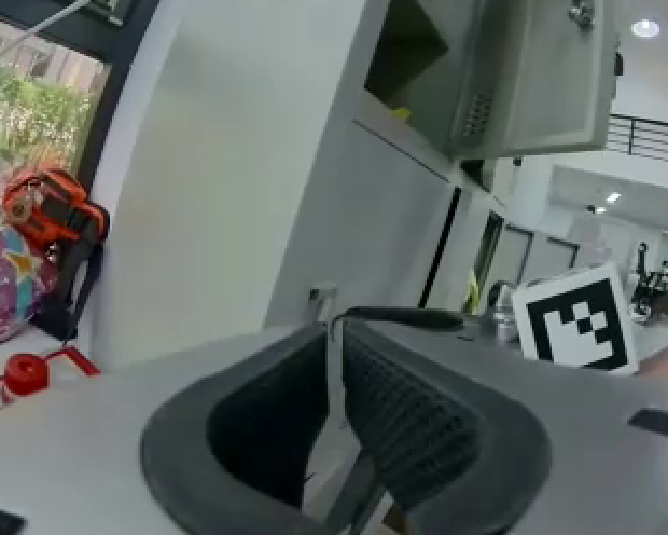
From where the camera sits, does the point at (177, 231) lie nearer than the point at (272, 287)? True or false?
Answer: False
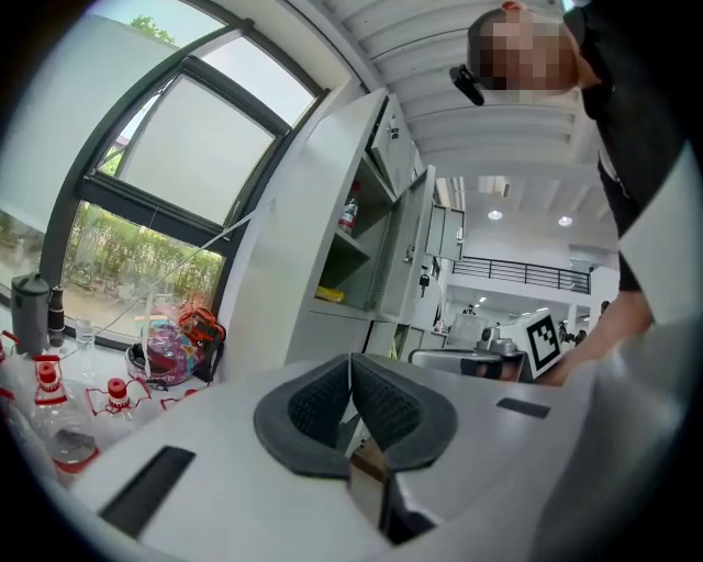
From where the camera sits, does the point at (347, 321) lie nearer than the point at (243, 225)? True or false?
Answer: True
